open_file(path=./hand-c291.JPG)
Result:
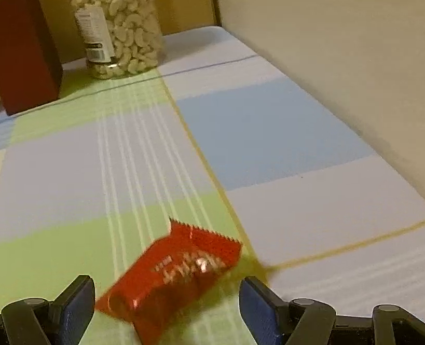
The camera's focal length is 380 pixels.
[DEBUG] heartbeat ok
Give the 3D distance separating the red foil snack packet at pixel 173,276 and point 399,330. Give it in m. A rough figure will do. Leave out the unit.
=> 0.11
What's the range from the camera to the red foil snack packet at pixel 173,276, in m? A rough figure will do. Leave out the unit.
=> 0.16
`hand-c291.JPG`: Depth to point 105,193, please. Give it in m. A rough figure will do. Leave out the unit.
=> 0.27
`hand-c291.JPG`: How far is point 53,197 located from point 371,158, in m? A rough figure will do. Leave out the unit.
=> 0.23
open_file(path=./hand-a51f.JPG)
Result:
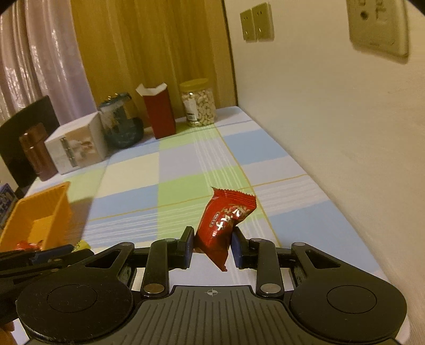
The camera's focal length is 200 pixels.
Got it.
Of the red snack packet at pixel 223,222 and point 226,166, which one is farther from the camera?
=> point 226,166
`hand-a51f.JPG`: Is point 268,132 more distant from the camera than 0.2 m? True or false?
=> true
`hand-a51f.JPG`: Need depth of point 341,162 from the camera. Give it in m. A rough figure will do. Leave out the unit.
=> 0.26
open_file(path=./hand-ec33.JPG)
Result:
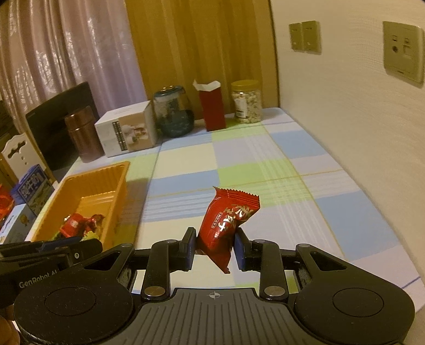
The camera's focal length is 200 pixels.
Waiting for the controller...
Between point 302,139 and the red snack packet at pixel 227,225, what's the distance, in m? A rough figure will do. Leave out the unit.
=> 0.50
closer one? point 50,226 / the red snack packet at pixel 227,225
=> red snack packet at pixel 227,225
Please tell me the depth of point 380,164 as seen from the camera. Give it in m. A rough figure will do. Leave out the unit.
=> 0.28
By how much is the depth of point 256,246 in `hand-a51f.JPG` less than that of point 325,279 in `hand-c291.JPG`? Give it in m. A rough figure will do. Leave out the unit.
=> 0.09
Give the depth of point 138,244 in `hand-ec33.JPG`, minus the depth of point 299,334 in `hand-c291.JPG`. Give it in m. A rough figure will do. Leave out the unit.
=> 0.26
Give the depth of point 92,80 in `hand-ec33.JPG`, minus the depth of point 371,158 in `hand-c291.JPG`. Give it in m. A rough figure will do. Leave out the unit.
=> 1.11
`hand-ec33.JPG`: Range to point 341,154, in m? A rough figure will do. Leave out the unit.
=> 0.42
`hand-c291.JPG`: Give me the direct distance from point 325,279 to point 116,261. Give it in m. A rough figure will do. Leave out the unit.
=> 0.12
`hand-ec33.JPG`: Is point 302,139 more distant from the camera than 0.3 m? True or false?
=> true
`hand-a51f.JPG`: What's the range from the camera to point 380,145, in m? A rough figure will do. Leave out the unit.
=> 0.17
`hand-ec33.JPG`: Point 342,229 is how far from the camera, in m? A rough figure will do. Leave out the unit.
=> 0.28
